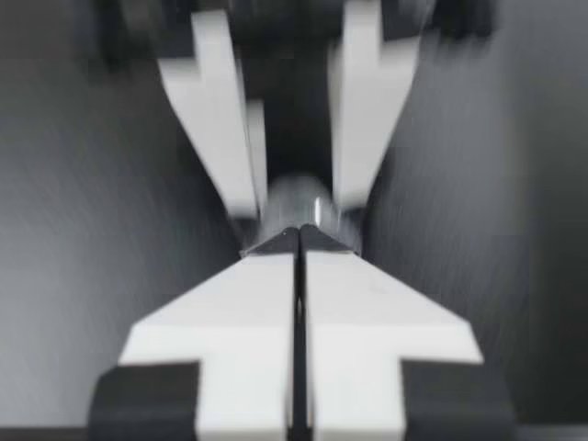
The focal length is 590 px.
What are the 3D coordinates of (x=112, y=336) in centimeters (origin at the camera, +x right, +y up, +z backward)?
(-7.5, -4.5, -24.6)

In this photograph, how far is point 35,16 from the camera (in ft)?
1.016

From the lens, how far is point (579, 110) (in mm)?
284

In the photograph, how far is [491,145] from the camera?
276 millimetres

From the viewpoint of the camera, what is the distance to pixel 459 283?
252mm

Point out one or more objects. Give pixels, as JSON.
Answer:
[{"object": "cup", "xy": [296, 197]}]

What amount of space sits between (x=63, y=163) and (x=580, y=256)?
0.785 feet

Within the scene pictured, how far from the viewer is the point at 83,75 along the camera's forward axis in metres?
0.296

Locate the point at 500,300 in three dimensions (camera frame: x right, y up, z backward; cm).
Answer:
(8.9, -3.1, -24.9)

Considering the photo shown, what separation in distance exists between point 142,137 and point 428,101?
140mm

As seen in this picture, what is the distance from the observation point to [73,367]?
241mm

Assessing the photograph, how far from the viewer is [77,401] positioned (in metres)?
0.236

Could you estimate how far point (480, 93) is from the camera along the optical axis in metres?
0.287

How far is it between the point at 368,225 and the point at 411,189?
0.088 feet

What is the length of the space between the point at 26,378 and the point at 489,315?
19.4 centimetres
